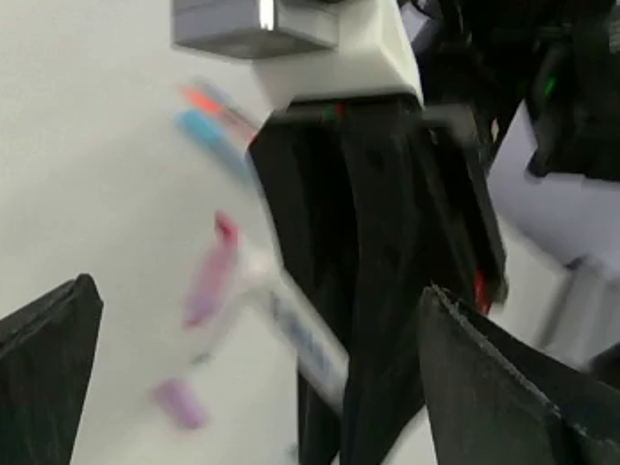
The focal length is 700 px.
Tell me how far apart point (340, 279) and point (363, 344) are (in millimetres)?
25

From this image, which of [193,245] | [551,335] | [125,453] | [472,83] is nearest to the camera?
[472,83]

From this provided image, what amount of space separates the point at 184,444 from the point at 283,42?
0.39 meters

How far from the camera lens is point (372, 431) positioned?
225mm

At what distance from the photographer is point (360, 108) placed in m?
0.23

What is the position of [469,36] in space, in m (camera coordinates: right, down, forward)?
(0.060, -0.074, 0.266)

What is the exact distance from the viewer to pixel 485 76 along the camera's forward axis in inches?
10.88

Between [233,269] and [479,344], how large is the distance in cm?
52.1

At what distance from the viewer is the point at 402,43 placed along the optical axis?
0.21m

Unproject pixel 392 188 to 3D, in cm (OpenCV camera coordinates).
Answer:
(2.4, -1.3, 21.0)

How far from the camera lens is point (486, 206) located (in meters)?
0.23

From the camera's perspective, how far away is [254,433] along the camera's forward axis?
1.778ft

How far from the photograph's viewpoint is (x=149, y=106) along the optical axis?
700mm

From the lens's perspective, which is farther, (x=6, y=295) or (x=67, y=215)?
(x=67, y=215)

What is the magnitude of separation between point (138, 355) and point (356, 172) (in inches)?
14.58

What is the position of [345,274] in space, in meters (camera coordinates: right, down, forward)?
(0.012, 0.014, 0.240)

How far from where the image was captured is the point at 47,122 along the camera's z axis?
0.63 m

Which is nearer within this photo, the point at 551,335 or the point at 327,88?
the point at 327,88

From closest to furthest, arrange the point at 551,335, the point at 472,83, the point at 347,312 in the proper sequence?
the point at 347,312
the point at 472,83
the point at 551,335

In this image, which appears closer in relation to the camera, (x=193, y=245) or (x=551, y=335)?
(x=193, y=245)

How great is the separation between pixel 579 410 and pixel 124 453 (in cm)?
45.6

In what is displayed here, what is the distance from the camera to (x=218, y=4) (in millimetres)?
192

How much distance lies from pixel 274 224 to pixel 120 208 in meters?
0.41
